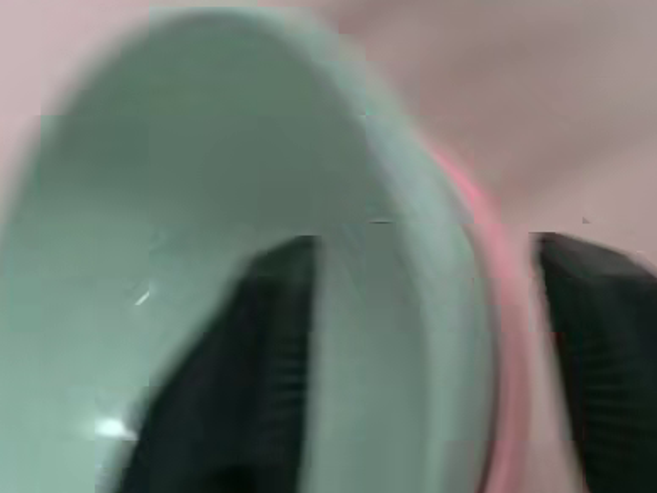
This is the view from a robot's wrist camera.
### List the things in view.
A pale green bowl, a pink curved edge beside it, two black gripper fingers and a pale pinkish surface.

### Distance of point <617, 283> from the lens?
~7.6 cm

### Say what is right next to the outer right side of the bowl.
A pink curved edge is right next to the outer right side of the bowl.

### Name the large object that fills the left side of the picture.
A pale green bowl

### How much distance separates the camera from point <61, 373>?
~18.4 cm

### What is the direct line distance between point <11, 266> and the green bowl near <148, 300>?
~3.6 cm

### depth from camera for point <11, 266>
~17.8 cm

